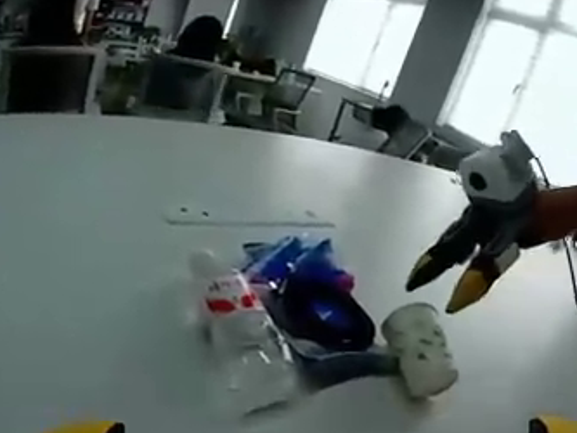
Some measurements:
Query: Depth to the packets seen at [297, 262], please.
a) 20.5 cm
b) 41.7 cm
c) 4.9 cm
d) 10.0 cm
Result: b) 41.7 cm
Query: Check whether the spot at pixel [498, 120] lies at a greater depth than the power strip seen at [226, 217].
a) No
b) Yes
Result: b) Yes
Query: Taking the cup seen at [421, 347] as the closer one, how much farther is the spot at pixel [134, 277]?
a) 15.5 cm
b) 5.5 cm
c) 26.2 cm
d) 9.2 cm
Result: b) 5.5 cm
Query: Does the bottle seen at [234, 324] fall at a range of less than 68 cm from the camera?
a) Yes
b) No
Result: a) Yes
